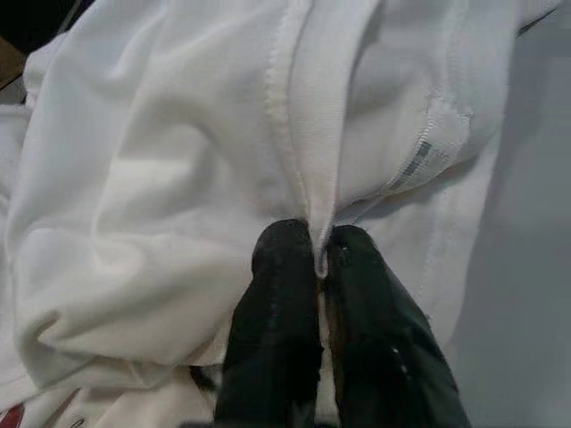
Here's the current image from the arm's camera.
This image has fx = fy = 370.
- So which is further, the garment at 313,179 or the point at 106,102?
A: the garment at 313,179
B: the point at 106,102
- B
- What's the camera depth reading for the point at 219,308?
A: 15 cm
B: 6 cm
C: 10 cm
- C
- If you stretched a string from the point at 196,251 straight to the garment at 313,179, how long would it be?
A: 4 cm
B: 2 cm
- A
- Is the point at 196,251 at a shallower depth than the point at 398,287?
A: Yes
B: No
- B
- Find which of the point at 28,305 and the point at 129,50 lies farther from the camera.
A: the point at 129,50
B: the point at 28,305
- A
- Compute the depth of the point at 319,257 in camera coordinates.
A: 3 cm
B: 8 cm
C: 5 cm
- B
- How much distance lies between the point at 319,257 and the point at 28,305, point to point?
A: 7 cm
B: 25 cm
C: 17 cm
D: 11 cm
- A
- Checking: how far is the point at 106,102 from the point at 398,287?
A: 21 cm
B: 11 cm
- B
